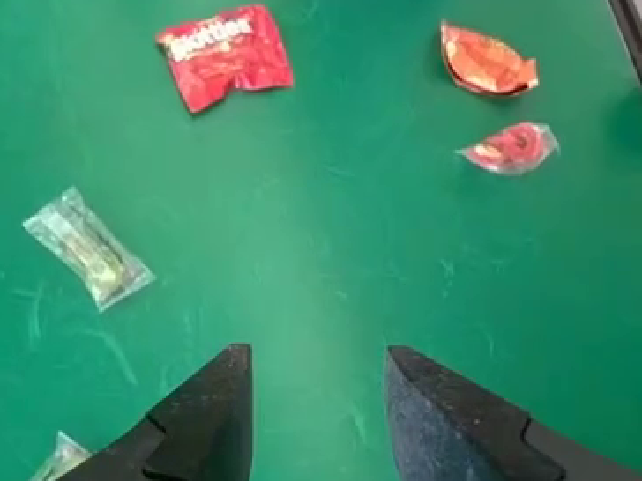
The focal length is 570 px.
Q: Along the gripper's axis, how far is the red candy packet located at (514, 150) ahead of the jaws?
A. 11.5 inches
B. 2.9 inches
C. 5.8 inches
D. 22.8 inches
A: A. 11.5 inches
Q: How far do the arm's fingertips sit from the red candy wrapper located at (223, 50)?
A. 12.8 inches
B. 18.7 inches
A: A. 12.8 inches
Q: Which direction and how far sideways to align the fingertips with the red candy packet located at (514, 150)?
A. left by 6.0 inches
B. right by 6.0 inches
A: B. right by 6.0 inches
